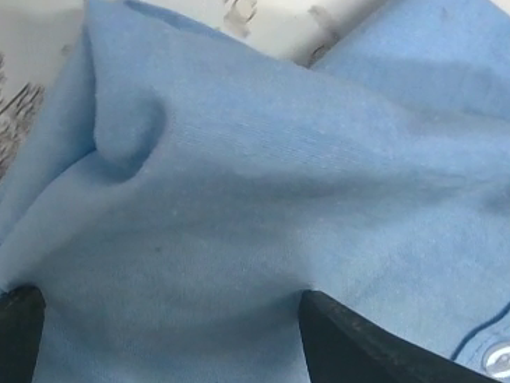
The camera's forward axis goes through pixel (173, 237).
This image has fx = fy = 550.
Quick one: the button relative to the gripper fingertips, in metres, axes x right, y down, z forward?
Answer:
(0.109, 0.021, 0.025)
